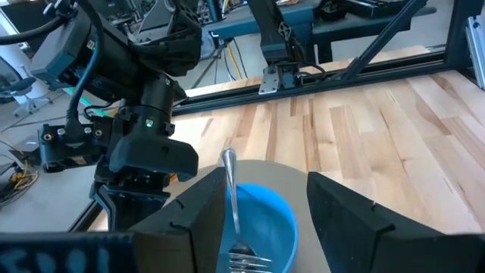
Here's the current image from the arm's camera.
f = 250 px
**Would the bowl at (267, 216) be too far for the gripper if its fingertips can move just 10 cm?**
yes

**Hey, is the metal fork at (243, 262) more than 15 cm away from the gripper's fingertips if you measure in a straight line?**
yes

